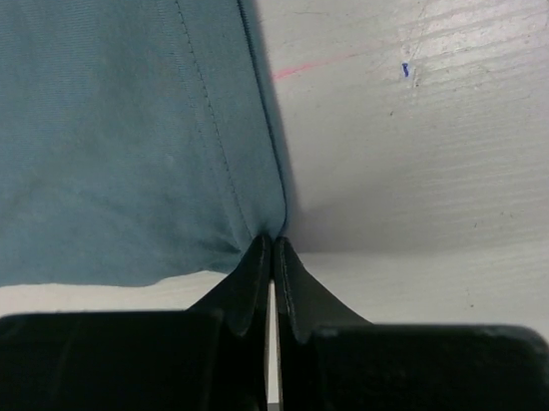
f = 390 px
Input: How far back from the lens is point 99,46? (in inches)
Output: 4.5 in
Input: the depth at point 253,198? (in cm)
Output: 13.9 cm
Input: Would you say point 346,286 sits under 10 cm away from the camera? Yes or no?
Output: no
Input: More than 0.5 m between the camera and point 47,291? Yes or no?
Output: no
